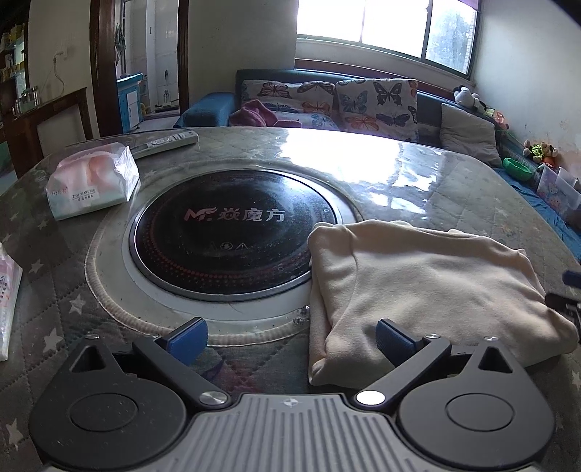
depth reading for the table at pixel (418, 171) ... 434 mm.
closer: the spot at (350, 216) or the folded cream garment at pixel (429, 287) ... The folded cream garment at pixel (429, 287).
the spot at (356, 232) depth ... 236 mm.
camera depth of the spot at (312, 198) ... 329 mm.
